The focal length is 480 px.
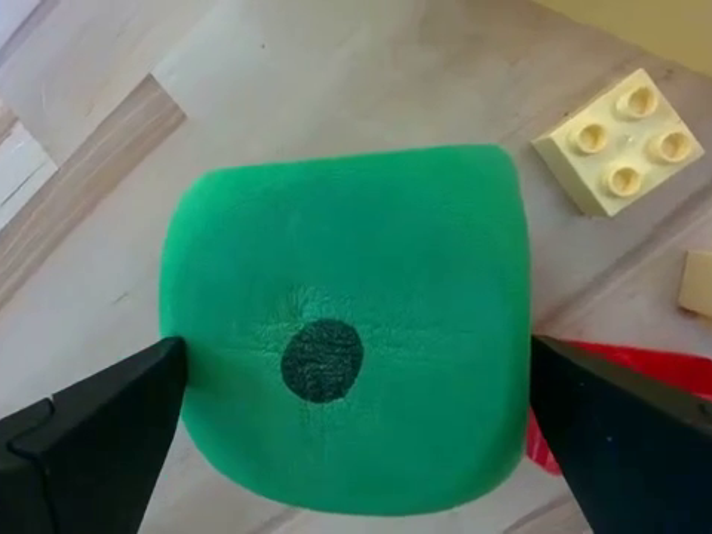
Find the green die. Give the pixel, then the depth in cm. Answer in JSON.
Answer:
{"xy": [347, 324], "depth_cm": 10.0}

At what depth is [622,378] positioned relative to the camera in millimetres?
86

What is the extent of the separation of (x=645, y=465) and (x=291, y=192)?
0.256 feet

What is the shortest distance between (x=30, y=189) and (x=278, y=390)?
153 millimetres

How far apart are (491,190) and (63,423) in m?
0.085

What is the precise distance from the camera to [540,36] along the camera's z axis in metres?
0.167

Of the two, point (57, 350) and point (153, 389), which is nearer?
point (153, 389)

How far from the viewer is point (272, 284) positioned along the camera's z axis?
0.332 feet

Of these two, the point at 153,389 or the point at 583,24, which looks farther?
the point at 583,24

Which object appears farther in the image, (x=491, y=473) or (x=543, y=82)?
(x=543, y=82)

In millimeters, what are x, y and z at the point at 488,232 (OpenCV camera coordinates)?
(26, -7, 98)

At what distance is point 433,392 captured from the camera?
9.9 cm

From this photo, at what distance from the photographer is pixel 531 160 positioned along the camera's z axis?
17.2 cm

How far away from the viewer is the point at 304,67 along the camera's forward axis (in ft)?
0.564

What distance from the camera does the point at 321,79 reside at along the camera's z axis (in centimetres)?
17.2

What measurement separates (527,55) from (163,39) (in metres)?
0.130

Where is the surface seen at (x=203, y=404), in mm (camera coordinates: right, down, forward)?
(-34, 31, 104)

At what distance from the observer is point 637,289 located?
17.5 cm
